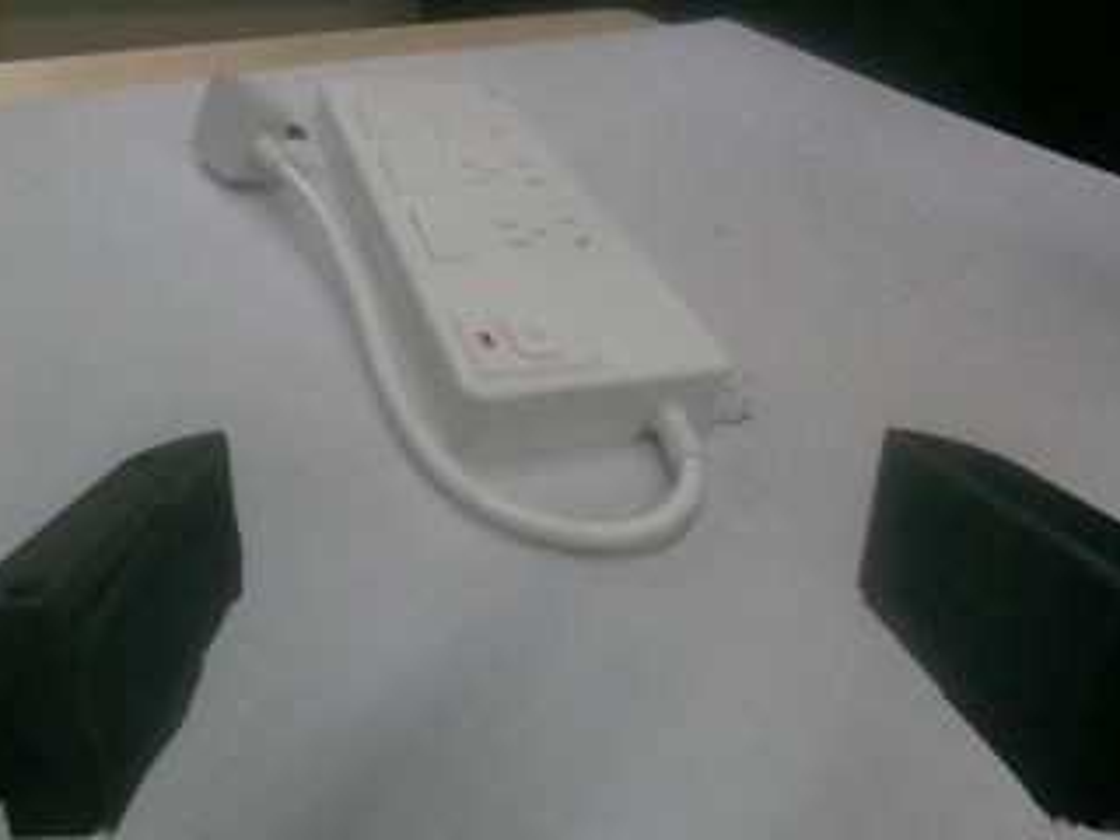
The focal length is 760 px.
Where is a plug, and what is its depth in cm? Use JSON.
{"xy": [243, 113], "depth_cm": 28.7}
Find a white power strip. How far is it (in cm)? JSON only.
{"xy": [554, 341], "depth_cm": 21.5}
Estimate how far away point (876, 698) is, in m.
0.18
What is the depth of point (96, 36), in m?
1.36
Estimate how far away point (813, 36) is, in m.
0.76
